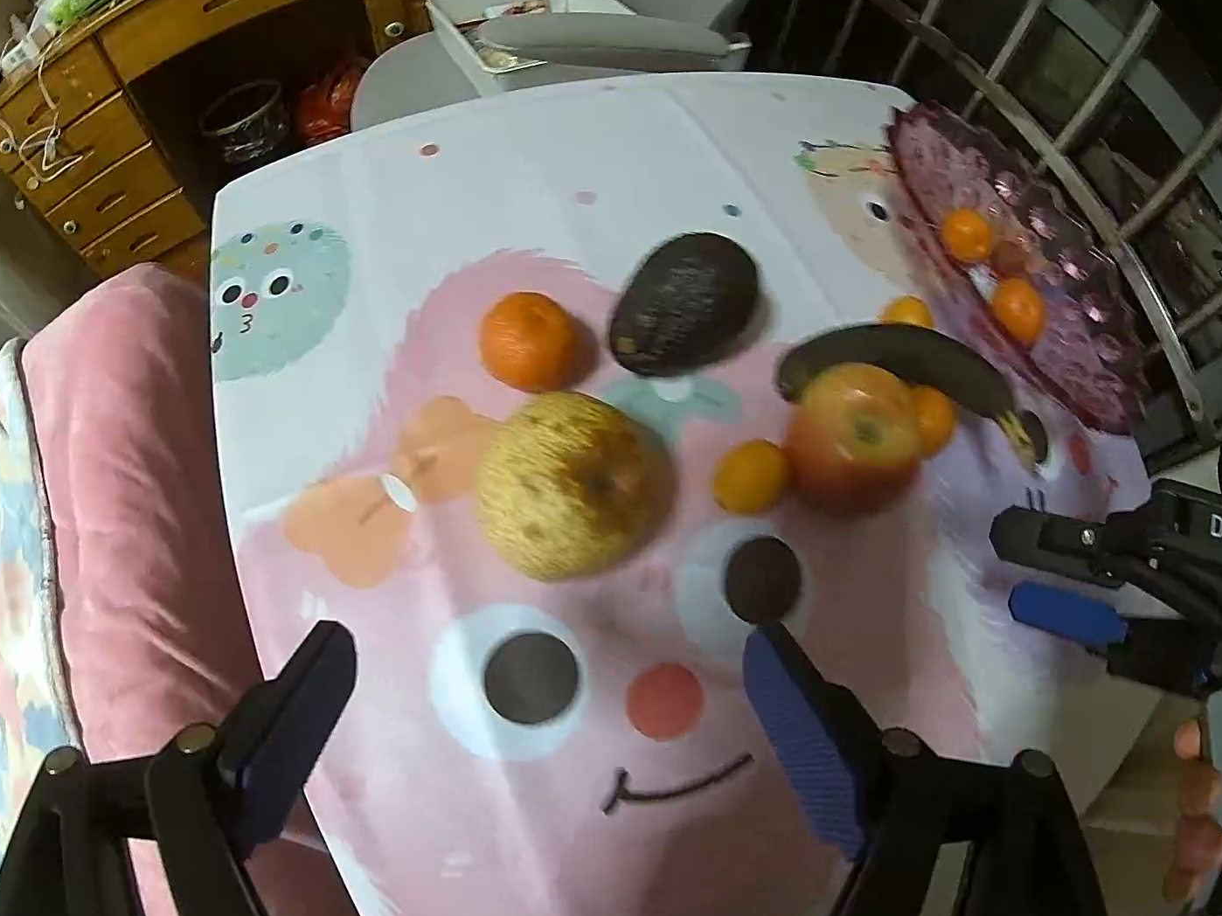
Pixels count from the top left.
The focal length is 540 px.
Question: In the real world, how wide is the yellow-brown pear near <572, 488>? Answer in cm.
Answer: 7 cm

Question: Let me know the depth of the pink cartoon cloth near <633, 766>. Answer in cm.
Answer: 20 cm

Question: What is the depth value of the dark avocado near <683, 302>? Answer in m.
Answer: 0.21 m

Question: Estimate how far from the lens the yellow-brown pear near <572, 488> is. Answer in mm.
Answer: 178 mm

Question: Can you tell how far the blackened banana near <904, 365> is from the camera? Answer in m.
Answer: 0.22 m

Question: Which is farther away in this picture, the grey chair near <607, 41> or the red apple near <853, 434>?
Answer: the grey chair

